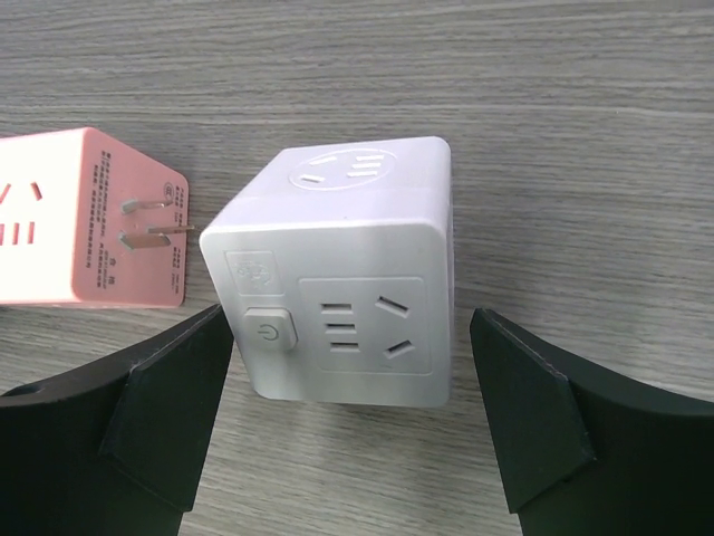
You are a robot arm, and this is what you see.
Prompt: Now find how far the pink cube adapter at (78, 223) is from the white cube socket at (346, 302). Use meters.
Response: Around 0.097 m.

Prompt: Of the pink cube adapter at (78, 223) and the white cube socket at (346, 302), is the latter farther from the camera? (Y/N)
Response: N

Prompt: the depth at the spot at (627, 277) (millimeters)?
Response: It's roughly 153 mm from the lens.

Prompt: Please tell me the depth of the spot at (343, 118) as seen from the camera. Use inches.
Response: The depth is 7.3 in.

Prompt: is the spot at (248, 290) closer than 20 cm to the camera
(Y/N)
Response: Y

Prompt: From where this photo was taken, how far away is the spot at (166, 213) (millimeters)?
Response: Maybe 179 mm.

